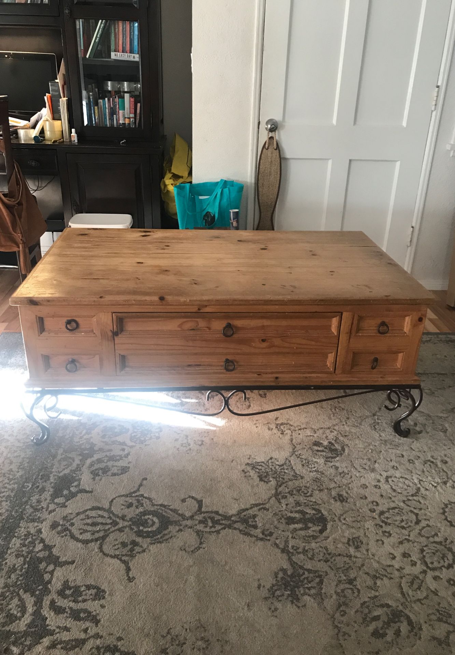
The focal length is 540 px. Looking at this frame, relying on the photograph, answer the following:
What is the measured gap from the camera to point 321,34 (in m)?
2.65

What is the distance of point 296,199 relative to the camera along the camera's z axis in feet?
9.75

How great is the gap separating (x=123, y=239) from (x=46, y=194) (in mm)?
1657

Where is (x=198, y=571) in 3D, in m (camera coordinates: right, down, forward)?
(-0.07, 0.61, 1.34)

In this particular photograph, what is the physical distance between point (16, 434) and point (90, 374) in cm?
42

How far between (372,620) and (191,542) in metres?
0.48

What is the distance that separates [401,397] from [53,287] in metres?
1.39

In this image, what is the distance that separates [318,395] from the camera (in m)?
2.15

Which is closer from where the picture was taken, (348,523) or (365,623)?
(365,623)

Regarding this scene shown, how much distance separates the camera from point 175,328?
163cm

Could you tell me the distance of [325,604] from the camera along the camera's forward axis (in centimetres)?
127

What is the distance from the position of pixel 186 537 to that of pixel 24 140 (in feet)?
8.67

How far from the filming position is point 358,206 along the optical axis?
3016 mm

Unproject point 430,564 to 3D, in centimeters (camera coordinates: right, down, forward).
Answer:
(52, 61, 139)

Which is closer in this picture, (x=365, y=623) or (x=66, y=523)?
(x=365, y=623)

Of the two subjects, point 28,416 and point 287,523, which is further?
point 28,416

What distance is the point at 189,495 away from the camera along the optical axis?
159 cm

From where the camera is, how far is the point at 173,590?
1290mm

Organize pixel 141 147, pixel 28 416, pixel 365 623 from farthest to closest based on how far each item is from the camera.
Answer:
pixel 141 147 → pixel 28 416 → pixel 365 623

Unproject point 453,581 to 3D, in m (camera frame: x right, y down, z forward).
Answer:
(0.56, 0.63, 1.34)

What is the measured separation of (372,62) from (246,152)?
766 millimetres

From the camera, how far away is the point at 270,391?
2184 millimetres

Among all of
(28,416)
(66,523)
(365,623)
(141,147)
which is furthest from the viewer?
(141,147)
